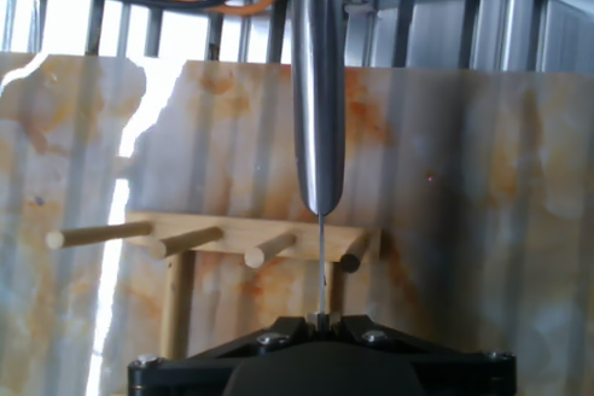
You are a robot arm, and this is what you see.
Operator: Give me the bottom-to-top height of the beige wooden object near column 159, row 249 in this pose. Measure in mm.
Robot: 96 millimetres
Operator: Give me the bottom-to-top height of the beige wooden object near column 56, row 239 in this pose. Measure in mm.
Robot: 104 millimetres
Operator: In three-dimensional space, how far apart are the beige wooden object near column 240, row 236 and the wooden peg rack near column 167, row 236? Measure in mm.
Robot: 44 millimetres
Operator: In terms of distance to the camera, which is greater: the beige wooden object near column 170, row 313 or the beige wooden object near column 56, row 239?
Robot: the beige wooden object near column 170, row 313
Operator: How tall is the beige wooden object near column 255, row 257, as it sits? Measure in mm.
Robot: 100 millimetres
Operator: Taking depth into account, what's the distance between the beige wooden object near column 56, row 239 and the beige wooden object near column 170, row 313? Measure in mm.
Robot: 114 millimetres
